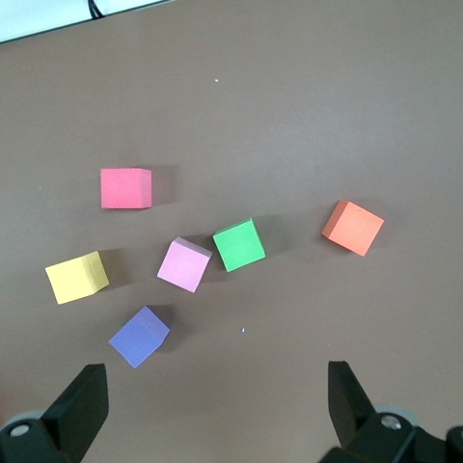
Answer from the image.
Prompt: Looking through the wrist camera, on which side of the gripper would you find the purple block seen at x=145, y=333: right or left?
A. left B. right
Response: A

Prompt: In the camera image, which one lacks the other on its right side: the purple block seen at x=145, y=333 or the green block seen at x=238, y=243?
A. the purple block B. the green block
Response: B

